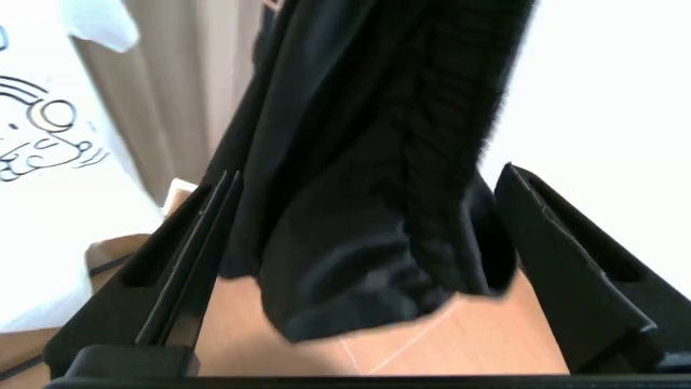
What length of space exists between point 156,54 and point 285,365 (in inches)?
35.69

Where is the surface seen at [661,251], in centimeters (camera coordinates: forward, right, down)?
(106.4, 97.0, 17.6)

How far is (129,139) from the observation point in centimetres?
79.5

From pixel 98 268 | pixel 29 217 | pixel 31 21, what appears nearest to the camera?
pixel 31 21

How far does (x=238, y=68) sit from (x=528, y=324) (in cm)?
138.3

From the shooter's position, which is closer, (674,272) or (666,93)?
(666,93)

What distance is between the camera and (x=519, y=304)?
141.4 centimetres

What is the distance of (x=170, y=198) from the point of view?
1.21 meters

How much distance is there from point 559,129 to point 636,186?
27.6cm

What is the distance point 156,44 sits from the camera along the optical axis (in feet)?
2.31

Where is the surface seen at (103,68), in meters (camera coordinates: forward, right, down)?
(0.619, -0.414, -0.217)

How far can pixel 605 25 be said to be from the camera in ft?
3.21

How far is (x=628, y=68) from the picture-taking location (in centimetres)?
96.7

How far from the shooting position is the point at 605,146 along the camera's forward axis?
1.08 meters

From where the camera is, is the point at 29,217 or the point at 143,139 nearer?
the point at 29,217

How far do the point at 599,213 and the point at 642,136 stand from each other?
0.923 ft

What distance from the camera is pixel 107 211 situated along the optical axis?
67.6 centimetres

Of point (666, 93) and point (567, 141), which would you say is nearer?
point (666, 93)

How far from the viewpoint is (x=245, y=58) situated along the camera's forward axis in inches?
34.01

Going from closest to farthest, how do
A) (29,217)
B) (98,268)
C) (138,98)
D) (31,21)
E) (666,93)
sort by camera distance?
1. (31,21)
2. (29,217)
3. (138,98)
4. (666,93)
5. (98,268)

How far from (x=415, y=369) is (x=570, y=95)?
101.0cm

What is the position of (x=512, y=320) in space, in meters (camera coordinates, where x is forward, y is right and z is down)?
(1.369, 0.665, 0.493)

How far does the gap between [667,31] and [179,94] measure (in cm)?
120.6
